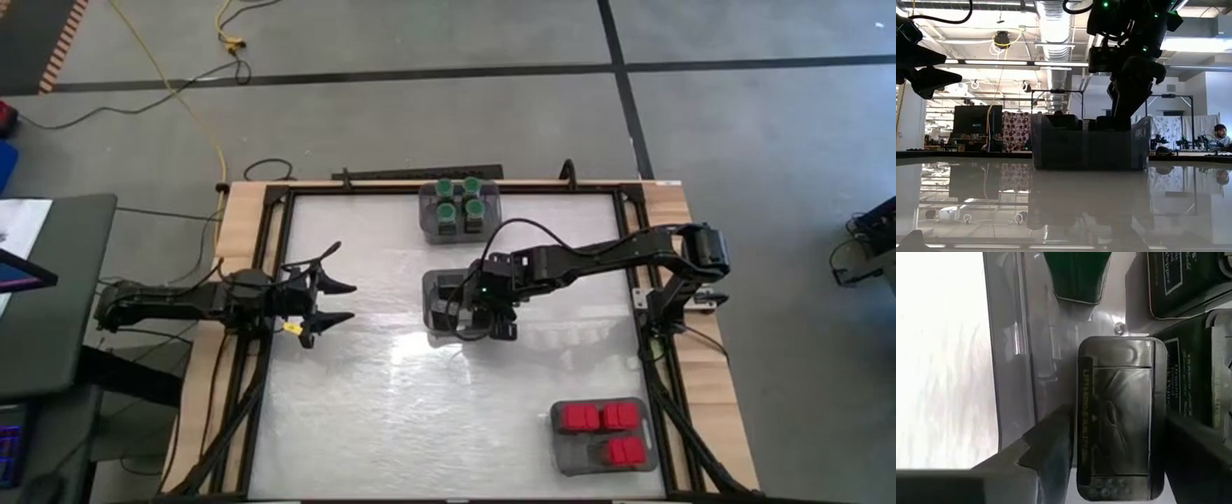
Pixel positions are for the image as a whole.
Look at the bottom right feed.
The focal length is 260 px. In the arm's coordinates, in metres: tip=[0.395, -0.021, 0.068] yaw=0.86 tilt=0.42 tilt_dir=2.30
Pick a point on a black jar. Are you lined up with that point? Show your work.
Black jar: at (1117, 417)
Going straight down, the gripper lands at: (1114, 414)
Gap right in the picture ≈ -0.001 m
Gap up in the picture ≈ 0.000 m
Picture right, in the arm's axes = (cos(yaw), sin(yaw)) = (cos(0.86), sin(0.86)) = (0.652, 0.758)
Picture up, in the arm's axes = (-sin(yaw), cos(yaw)) = (-0.758, 0.652)
Move = gap right × picture right + gap up × picture up = -0.001 × (0.652, 0.758) + 0.000 × (-0.758, 0.652) = (-0.001, -0.001) m
Target = tip + move = (0.395, -0.021) + (-0.001, -0.001) = (0.394, -0.022) m
Distance to move = √((-0.001)² + (-0.001)²) = 0.001 m
Lined up (within 0.02 m)? 0.001 < 0.02, so yes
